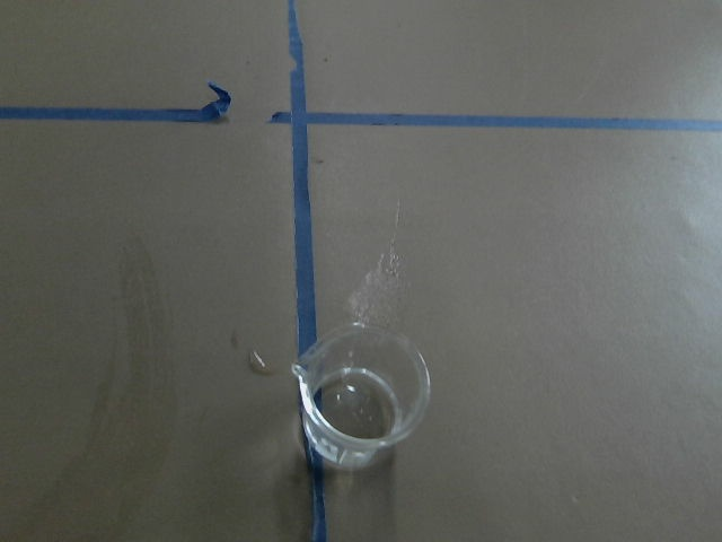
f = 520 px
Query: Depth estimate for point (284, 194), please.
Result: 0.311 metres
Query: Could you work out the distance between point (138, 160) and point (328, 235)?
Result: 0.123 metres
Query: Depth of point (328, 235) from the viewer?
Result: 0.301 metres
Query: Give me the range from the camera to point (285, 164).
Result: 0.323 metres
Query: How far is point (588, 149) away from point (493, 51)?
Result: 0.110 metres
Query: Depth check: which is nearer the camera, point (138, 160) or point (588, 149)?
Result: point (138, 160)
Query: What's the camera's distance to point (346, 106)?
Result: 0.354 metres
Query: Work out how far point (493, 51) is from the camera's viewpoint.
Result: 0.403 metres
